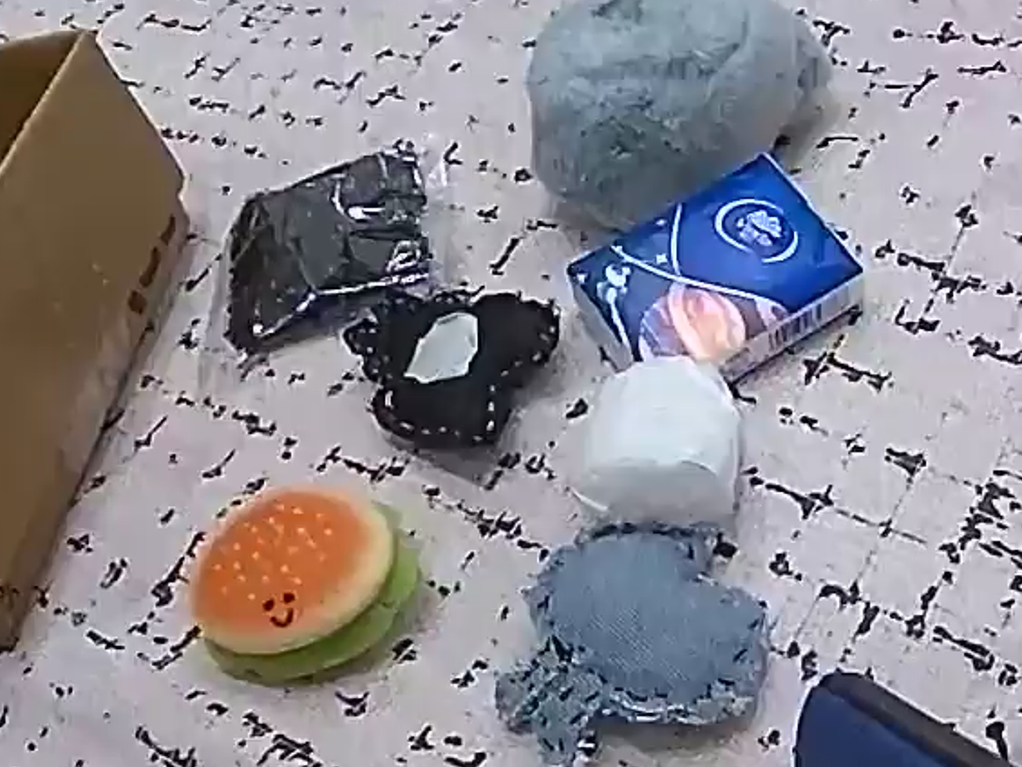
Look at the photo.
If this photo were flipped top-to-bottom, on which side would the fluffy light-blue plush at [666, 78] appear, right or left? right
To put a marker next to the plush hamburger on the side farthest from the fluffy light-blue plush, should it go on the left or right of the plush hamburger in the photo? left
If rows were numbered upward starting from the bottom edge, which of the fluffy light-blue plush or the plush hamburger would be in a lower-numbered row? the plush hamburger
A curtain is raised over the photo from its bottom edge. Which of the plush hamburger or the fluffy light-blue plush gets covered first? the plush hamburger
